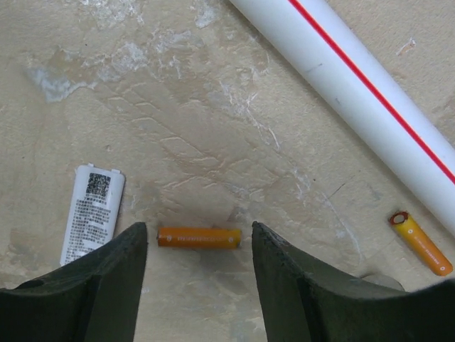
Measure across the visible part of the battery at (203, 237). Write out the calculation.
Actual span ≈ 4.2 cm
Edge pixels: (157, 236), (240, 239)
Apparent span = √((240 − 157)² + (239 − 236)²) = 83 px
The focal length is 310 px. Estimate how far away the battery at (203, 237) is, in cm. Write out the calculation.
Depth = focal length × actual span / apparent span = 310 × 4.2 / 83 = 15.7 cm
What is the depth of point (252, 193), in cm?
16.0
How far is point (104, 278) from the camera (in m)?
0.082
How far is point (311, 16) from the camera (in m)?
0.114
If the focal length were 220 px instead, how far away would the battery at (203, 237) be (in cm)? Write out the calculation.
Depth = focal length × actual span / apparent span = 220 × 4.2 / 83 = 11.1 cm
